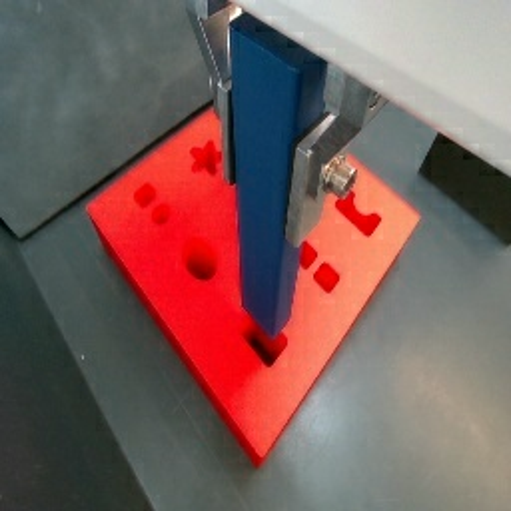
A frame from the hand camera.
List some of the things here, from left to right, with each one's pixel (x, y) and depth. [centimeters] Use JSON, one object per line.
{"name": "red board with holes", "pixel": [170, 224], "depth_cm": 28.7}
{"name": "black block", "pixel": [480, 188], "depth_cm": 35.2}

